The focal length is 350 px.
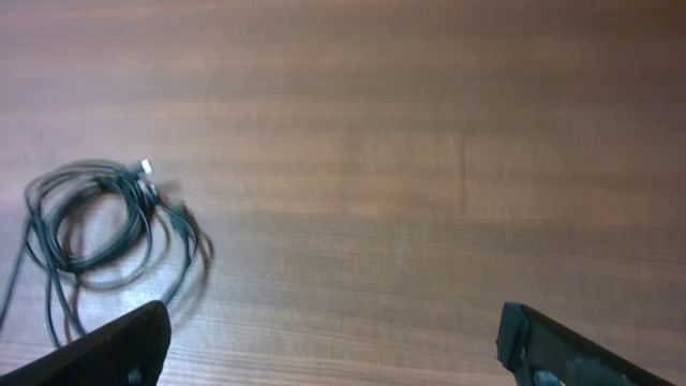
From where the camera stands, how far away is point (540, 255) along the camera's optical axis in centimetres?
27.2

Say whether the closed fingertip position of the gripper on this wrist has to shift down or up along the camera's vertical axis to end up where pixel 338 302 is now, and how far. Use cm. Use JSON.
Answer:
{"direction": "down", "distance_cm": 5.0}

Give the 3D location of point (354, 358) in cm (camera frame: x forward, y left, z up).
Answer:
(24.5, -1.0, -11.8)

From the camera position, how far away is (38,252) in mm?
316

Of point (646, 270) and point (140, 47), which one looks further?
point (140, 47)

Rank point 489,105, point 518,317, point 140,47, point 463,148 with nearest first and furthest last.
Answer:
1. point 518,317
2. point 463,148
3. point 489,105
4. point 140,47

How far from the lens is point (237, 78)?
424 mm

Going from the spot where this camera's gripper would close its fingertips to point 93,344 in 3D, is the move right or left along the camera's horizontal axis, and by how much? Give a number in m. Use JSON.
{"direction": "left", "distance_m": 0.048}

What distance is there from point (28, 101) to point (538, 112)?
1.988 ft

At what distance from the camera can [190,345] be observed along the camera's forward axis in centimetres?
26.0

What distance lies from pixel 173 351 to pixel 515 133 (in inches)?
13.95

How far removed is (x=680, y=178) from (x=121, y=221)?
500 millimetres

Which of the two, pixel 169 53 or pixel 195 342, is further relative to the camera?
pixel 169 53

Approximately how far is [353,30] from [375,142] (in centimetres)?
19.5

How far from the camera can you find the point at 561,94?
36.0cm

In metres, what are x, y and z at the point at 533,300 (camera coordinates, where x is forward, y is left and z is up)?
(0.254, -0.143, -0.080)

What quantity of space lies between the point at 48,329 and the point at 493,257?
360mm

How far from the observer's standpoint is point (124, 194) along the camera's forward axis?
0.33m

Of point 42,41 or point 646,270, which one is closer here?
point 646,270

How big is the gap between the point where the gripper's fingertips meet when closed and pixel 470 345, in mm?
188

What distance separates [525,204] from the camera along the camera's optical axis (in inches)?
11.69

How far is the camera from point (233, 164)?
1.152ft

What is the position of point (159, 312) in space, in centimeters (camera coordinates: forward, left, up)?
(8.9, 4.7, -3.1)

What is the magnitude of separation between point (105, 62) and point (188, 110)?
0.18 m

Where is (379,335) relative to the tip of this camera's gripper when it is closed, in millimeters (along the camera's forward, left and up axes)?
(157, -30, -69)

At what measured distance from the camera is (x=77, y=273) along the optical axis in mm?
300

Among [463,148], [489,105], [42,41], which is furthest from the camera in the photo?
[42,41]
